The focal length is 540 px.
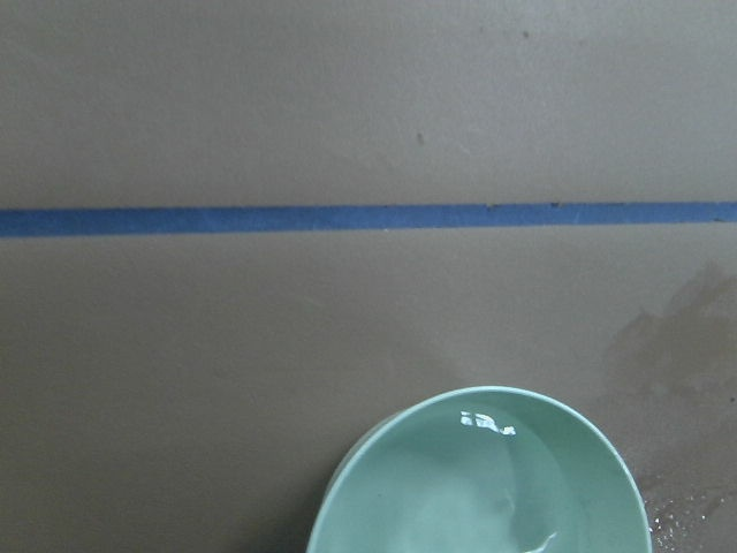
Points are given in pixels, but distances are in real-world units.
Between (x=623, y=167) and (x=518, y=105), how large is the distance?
0.058m

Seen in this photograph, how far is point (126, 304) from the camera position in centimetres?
19.2

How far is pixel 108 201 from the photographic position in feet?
0.635

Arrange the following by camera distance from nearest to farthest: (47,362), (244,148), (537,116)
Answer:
1. (47,362)
2. (244,148)
3. (537,116)

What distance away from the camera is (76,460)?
0.605 feet

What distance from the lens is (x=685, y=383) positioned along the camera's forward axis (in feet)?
0.801

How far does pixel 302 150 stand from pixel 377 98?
0.039 metres

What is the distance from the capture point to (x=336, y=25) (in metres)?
0.218

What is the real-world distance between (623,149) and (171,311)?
0.684 feet

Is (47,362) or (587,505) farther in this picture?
(587,505)

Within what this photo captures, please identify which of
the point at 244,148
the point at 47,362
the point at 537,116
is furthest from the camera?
the point at 537,116

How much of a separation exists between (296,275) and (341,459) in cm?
7.2

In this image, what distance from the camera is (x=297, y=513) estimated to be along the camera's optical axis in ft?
0.656

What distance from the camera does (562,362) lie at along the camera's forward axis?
0.230 meters

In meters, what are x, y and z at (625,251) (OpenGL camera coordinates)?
(0.116, 0.013, -0.242)

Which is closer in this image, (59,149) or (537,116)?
(59,149)

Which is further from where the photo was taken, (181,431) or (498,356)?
(498,356)

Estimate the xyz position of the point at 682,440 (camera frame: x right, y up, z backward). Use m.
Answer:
(0.141, -0.073, -0.240)

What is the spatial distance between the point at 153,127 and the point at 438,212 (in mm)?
115

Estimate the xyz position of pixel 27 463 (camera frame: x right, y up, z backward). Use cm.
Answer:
(-11.6, -6.2, -18.1)

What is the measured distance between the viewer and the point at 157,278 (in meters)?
0.195

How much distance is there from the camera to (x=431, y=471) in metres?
0.208

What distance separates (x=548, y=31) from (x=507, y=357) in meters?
0.147
